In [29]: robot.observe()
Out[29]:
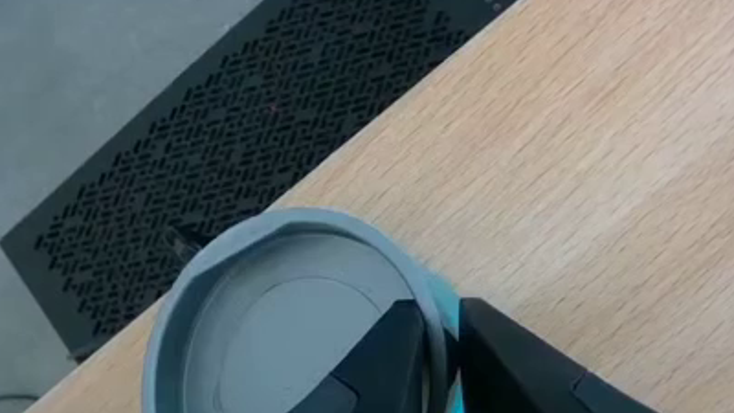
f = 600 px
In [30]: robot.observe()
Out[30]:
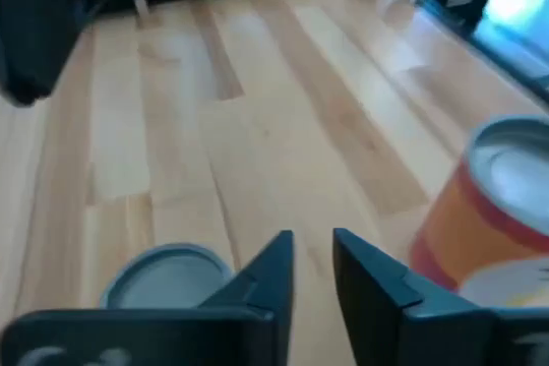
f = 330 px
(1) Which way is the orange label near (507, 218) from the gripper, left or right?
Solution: Right
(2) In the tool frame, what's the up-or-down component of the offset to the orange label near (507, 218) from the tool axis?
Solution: 6 millimeters up
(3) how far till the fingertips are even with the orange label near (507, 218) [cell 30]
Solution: ~7 millimeters
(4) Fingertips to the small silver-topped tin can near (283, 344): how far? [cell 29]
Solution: ~31 millimeters
